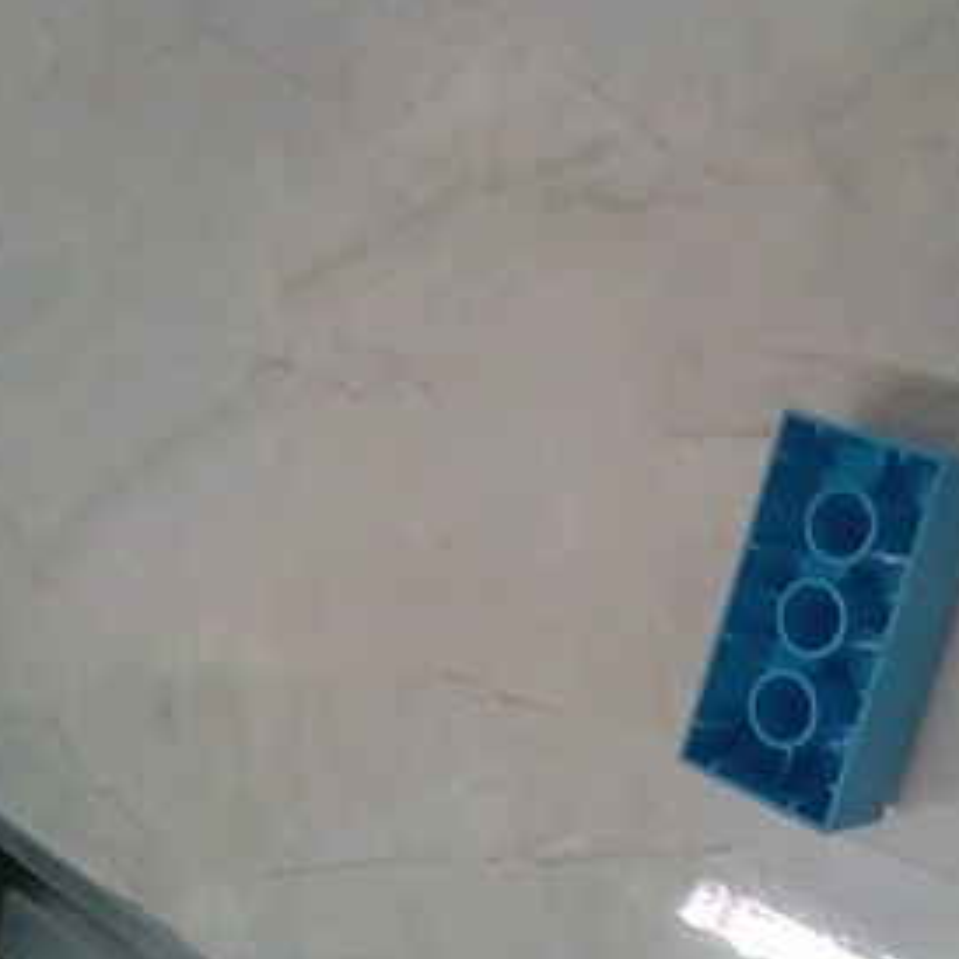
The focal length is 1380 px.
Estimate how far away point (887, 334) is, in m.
0.246
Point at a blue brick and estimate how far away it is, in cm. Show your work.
Location: (862, 540)
Edge pixels: (774, 807), (893, 438)
Size in pixels = √((893 − 774)² + (807 − 438)²) = 388 px
Physical size ≈ 6.4 cm
Depth = focal length × physical size ÷ size in pixels = 1380 × 6.4 ÷ 388 = 22.8 cm
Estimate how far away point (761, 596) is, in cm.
23.5
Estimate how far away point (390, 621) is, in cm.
31.5
